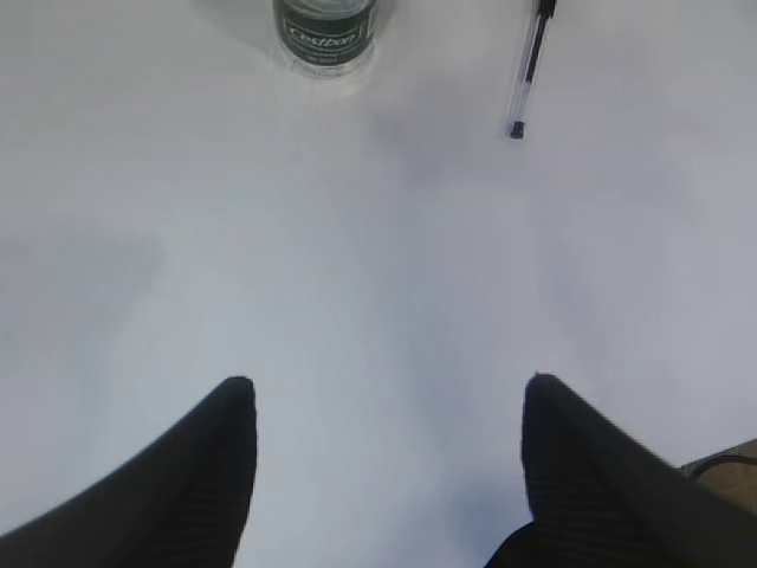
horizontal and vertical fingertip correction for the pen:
right by 0.10 m, up by 0.08 m
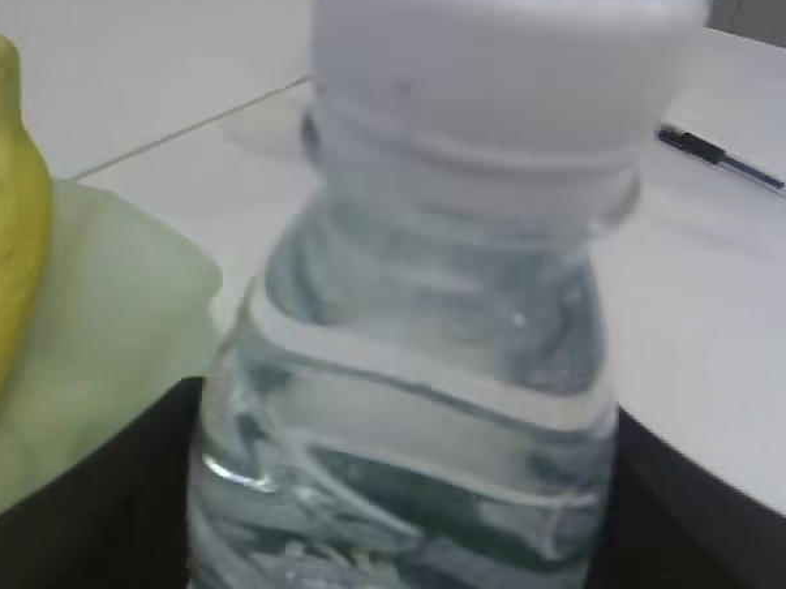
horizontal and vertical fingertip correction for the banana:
left by 0.12 m, up by 0.02 m
